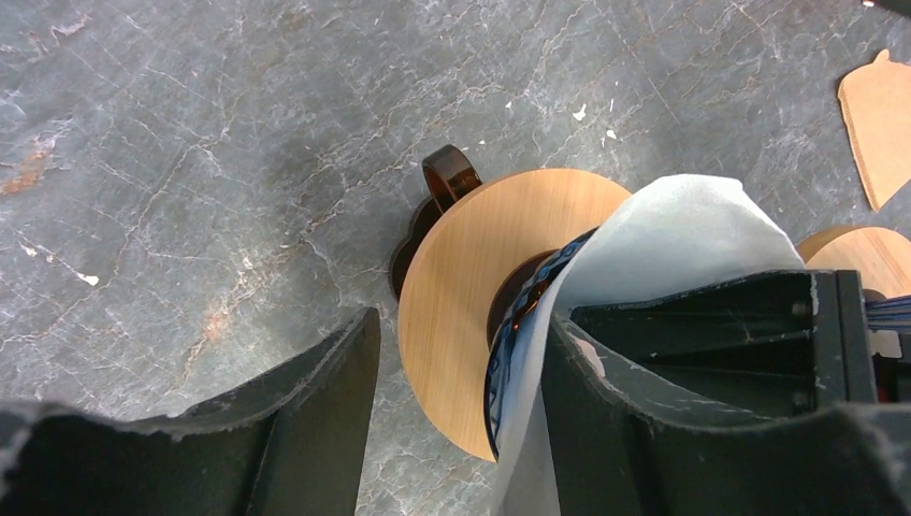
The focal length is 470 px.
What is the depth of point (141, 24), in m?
0.202
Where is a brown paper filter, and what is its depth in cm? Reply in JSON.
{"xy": [876, 129], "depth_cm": 35.7}
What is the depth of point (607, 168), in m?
0.288
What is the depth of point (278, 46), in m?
0.221
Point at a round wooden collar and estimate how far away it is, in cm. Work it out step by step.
Location: (473, 280)
Edges: (424, 413), (551, 169)
Size in pixels = sqrt((551 - 424)^2 + (413 - 169)^2) = 275 px
Actual size: about 10.2 cm
Depth = focal length * actual size / size in pixels = 470 * 10.2 / 275 = 17.4 cm
